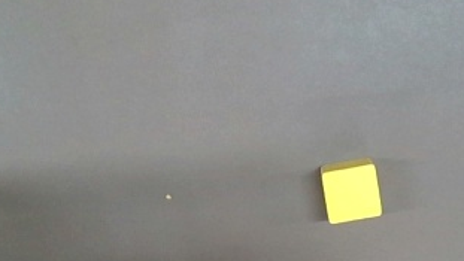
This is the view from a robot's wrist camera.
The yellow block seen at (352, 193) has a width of 51mm.
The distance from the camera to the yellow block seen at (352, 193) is 535mm.
